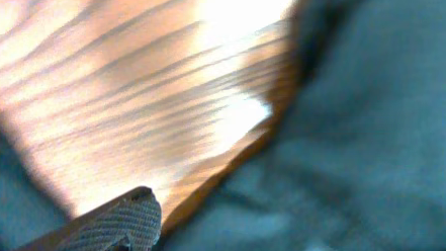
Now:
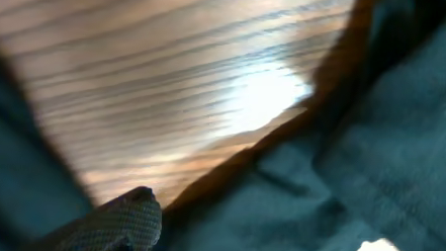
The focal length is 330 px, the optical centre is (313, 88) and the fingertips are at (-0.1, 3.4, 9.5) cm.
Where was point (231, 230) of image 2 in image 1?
[206, 250]
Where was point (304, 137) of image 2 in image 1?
[264, 156]
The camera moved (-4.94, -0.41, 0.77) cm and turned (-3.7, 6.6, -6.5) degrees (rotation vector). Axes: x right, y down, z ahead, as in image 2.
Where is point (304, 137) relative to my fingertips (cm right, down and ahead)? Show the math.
Same point in image 1: (264, 156)
Lens distortion: small
With the camera's turn undone = (264, 156) rotated by (3.7, -6.6, 6.5) degrees = (219, 127)
Disparity in x = 219 - 304 = -85 px
Pixels from centre = 219 - 313 = -94 px
Depth = (focal length * move right - pixels from centre * move ahead) / disparity = (330 * (-4.94) - (-94) * 0.77) / (-85) = (-1630.2 - (-72.38)) / (-85) = -1557.82 / (-85) = 18.3 cm
Right of the camera = (x - centre x) * depth / focal length = (304 - 313) * 18.3 / 330 = -0.5 cm
Down from the camera = (y - centre y) * depth / focal length = (137 - 88) * 18.3 / 330 = 2.7 cm
From the fingertips = (right, down, depth) - fingertips = (-0.5, 2.7, 18.3) - (-0.1, 3.4, 9.5) = (-0.4, -0.7, 8.8) cm
Between the fingers? no
